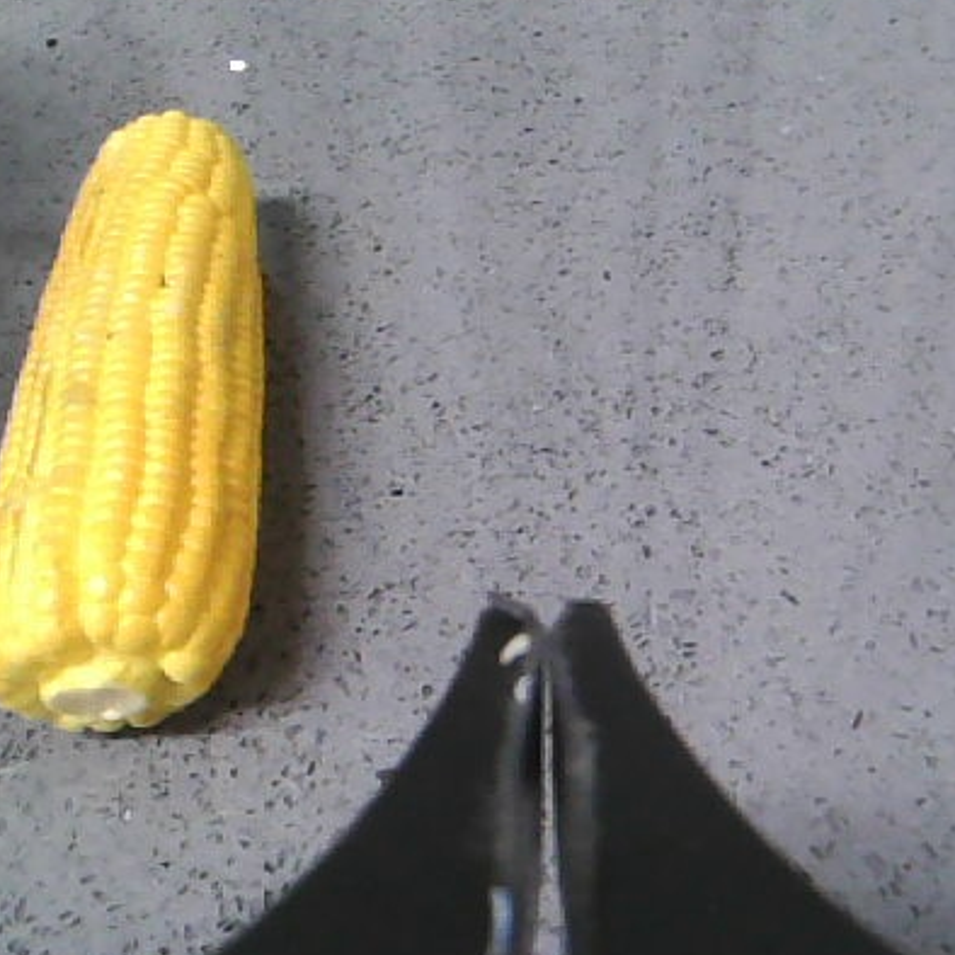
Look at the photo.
How broad is the corn? Measure in centimetres.
Answer: 5.1 centimeters
